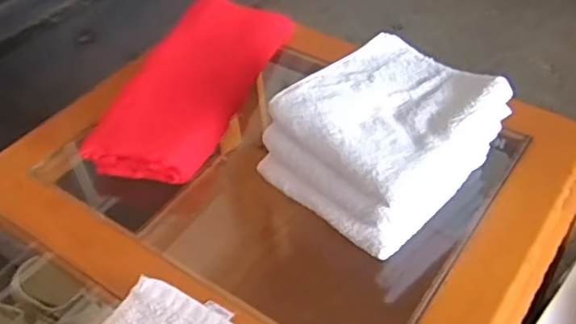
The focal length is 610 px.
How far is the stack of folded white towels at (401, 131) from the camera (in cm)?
61.0
